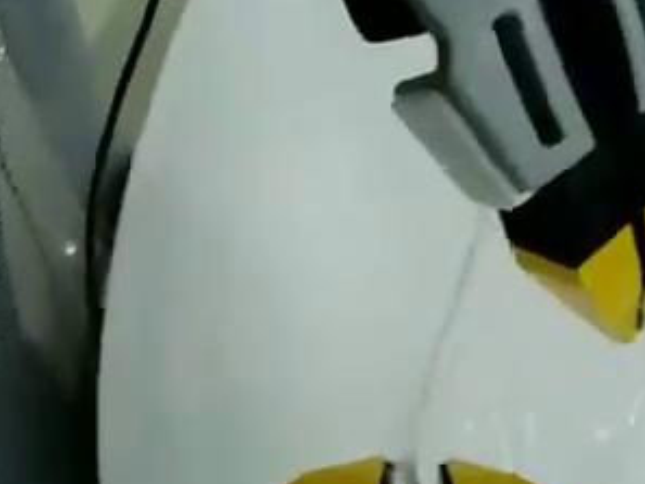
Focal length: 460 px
The spot at <546, 96> — depth?
A) 117 mm
B) 73 mm
B) 73 mm
Distance of the spot at <313, 383> from the lens?
A) 246 mm
B) 737 mm
C) 354 mm
D) 511 mm
A) 246 mm
what depth is the spot at <530, 432> at
A) 139 mm
B) 588 mm
C) 286 mm
D) 1208 mm
C) 286 mm
